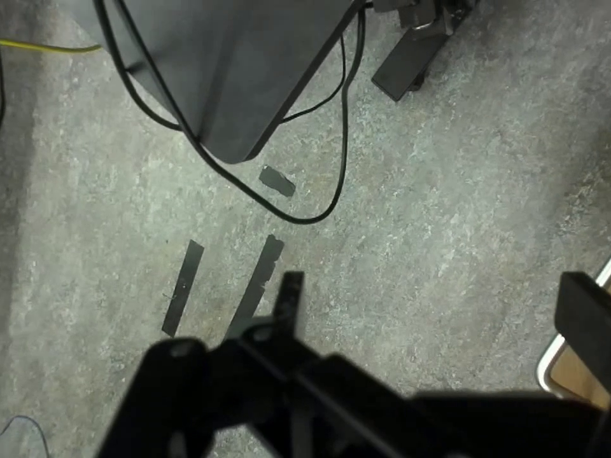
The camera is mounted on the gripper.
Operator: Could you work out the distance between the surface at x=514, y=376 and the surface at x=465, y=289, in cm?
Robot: 22.2 cm
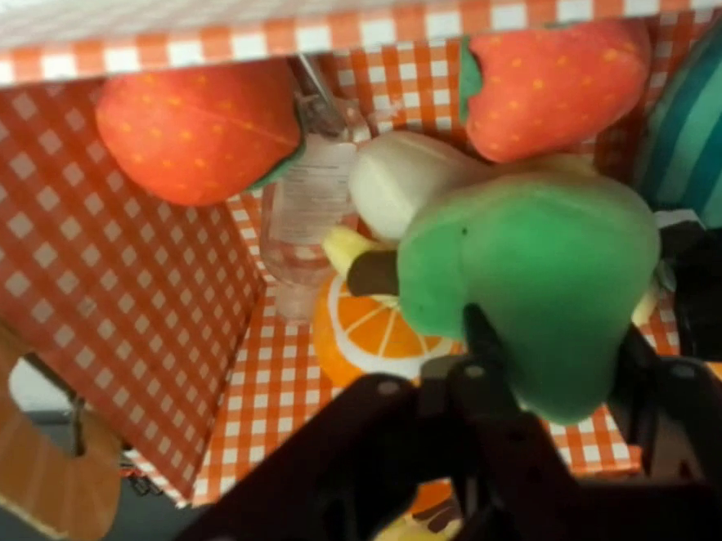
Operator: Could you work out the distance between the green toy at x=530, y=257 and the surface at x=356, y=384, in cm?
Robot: 5.6 cm
